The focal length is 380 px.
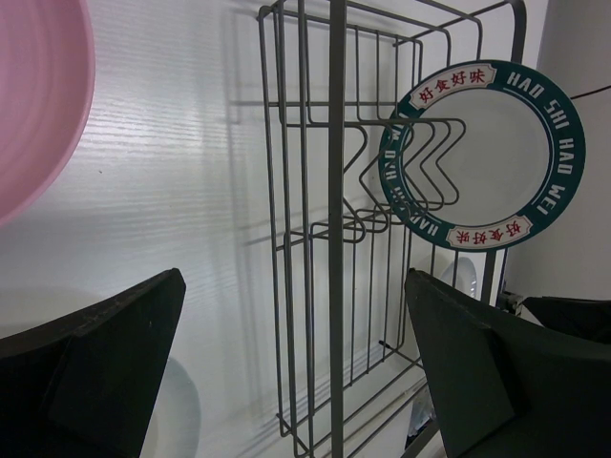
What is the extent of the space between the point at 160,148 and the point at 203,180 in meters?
0.037

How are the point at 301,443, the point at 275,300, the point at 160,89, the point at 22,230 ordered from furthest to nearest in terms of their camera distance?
the point at 301,443
the point at 275,300
the point at 160,89
the point at 22,230

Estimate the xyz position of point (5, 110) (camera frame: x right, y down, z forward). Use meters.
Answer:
(-0.147, -0.058, 0.179)

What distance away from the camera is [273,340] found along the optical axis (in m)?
0.347

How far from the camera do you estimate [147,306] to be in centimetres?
11.5

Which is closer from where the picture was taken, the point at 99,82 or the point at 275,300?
the point at 99,82

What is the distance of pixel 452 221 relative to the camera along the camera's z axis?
383mm

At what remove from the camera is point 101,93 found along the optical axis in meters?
0.210

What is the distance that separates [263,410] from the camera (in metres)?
0.358

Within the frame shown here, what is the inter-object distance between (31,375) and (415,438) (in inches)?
27.21

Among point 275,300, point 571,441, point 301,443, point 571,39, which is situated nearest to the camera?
point 571,441

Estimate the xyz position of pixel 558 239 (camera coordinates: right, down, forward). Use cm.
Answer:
(60.3, 2.3, 89.8)

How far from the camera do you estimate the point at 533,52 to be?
0.671 metres

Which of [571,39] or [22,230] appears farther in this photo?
[571,39]

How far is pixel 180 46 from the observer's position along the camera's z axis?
23.5 centimetres

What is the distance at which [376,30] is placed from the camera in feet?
1.143

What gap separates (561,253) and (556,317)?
589 millimetres

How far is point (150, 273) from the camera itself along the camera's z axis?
0.251 meters

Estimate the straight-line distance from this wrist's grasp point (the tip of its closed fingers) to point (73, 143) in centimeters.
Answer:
13.2

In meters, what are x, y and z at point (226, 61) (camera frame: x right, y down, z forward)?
(-0.057, -0.117, 0.258)

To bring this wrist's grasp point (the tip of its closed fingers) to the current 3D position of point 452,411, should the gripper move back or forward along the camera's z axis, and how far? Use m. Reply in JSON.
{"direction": "back", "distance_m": 0.048}

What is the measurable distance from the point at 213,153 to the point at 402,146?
0.206 metres

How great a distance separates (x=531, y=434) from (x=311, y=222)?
11.23 inches

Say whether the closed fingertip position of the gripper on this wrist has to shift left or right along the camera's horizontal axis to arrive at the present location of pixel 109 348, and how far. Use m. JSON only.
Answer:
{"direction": "left", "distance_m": 0.043}

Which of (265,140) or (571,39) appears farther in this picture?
(571,39)

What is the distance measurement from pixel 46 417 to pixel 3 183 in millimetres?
157

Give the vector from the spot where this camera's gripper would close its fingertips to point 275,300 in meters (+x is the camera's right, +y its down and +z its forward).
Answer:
(-0.024, 0.045, 0.187)
